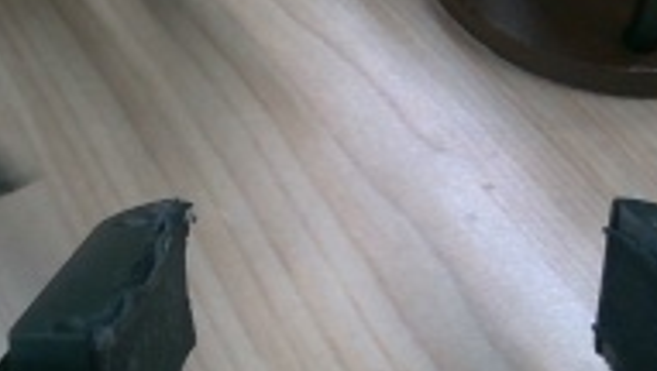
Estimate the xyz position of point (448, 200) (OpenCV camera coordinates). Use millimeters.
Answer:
(26, 3, 162)

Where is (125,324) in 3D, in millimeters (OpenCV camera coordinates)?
(-19, 13, 70)

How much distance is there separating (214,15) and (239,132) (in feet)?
0.118

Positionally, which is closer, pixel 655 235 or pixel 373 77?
pixel 655 235

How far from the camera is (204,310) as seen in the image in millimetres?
163

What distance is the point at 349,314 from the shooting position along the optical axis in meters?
0.157

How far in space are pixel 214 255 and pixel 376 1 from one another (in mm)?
75

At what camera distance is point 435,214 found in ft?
0.531

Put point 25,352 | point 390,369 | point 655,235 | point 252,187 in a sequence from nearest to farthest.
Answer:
point 25,352 → point 655,235 → point 390,369 → point 252,187

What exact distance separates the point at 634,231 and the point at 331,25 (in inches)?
4.44

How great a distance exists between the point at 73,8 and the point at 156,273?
5.80 inches

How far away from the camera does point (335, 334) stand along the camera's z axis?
0.509 feet

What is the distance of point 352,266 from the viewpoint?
16.1cm

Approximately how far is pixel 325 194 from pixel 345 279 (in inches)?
0.82

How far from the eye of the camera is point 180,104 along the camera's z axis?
18.7 cm

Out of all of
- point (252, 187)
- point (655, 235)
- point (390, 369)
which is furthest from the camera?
point (252, 187)

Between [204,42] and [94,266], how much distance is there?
0.122 m

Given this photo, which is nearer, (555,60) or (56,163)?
(555,60)

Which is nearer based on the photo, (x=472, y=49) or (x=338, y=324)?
(x=338, y=324)

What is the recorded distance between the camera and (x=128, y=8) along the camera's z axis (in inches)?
7.97

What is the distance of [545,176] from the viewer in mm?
160

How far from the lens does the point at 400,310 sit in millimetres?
155

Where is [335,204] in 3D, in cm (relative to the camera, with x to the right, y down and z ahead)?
(0.2, 0.4, 16.7)
